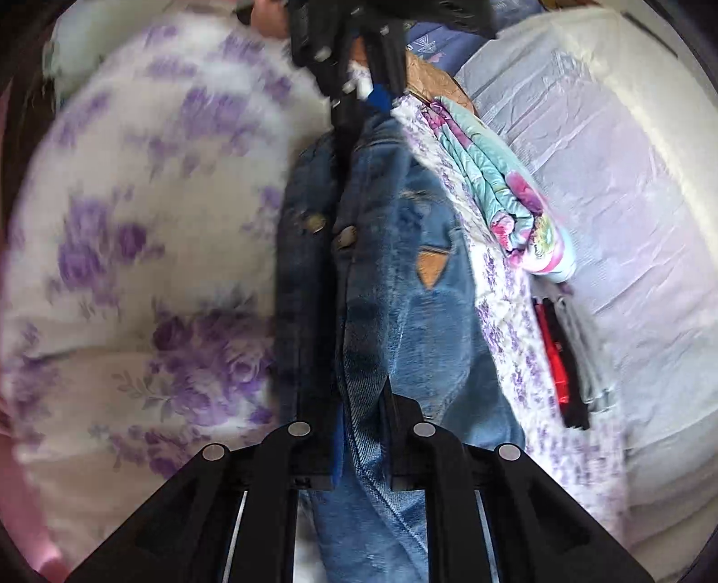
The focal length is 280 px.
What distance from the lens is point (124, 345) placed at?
7.4cm

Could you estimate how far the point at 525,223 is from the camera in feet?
1.334

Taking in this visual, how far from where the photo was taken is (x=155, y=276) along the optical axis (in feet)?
0.295

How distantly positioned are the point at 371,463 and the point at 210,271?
10.1 centimetres

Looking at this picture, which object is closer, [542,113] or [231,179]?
[231,179]

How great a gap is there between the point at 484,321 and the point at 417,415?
9.58 inches

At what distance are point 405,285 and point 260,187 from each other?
0.318 feet

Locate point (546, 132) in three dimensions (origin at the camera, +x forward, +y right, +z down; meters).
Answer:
(0.642, 0.602, -0.527)

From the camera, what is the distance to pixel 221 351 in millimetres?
103

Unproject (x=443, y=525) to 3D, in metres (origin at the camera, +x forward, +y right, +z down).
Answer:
(0.037, 0.016, 0.045)

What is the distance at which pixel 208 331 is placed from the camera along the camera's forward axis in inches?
4.00

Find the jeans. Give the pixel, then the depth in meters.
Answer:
(405, 292), 0.143 meters

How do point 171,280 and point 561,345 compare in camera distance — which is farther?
point 561,345

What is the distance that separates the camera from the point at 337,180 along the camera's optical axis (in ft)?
0.482

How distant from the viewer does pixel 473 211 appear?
0.425 m

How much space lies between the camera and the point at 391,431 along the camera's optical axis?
73 mm

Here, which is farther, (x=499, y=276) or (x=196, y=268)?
(x=499, y=276)

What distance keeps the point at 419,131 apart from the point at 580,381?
1.886 ft
